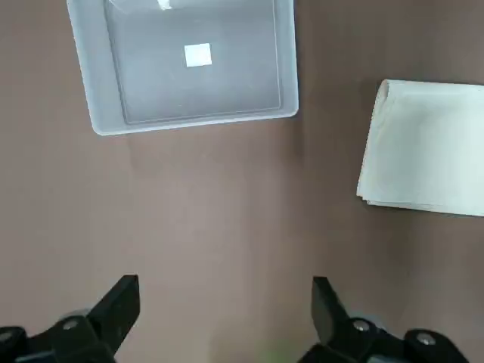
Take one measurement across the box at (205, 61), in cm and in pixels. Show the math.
True span ≈ 33.1 cm
Edges: (80, 68), (296, 56)
Span in pixels = √((296 − 80)² + (68 − 56)²) = 216 px
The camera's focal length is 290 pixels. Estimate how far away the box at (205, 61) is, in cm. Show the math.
Depth = focal length × true span / span in pixels = 290 × 33.1 / 216 = 44.4 cm
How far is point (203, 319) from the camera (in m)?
0.639
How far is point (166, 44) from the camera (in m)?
0.527
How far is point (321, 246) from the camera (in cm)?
60.1
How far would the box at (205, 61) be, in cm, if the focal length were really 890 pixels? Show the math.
Depth = focal length × true span / span in pixels = 890 × 33.1 / 216 = 136.4 cm
